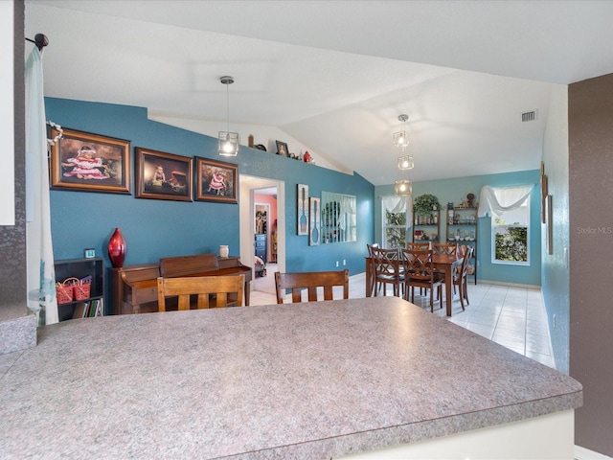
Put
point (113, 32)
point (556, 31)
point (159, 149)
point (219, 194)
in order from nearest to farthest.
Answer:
point (556, 31) < point (113, 32) < point (159, 149) < point (219, 194)

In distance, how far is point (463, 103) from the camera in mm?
4152

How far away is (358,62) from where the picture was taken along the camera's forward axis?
290 cm

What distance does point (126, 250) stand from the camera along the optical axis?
3195mm

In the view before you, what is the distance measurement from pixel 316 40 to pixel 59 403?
1.64m

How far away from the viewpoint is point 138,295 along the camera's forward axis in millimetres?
2707

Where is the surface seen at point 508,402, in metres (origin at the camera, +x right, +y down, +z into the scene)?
(0.47, 0.40, 0.71)

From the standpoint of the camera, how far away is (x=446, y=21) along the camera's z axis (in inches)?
50.7

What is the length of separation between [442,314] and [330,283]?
9.81 ft

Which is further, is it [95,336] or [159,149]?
[159,149]

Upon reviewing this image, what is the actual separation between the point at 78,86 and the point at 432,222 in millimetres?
6641

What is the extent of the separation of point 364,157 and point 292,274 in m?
5.01

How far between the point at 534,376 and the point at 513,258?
6.32 m

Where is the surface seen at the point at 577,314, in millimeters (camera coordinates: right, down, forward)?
(1612, 505, 1821)

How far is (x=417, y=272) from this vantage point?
451 centimetres

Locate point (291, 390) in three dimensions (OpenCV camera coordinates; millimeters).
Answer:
(-36, 388, 738)

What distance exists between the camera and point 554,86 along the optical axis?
3.04m

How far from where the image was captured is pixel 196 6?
1.24m

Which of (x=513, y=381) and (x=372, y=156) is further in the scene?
(x=372, y=156)

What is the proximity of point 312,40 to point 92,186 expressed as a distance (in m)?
2.60

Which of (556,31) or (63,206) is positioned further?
(63,206)

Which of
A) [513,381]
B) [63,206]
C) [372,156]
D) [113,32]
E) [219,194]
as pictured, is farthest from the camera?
[372,156]

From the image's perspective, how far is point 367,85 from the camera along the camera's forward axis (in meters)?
3.54
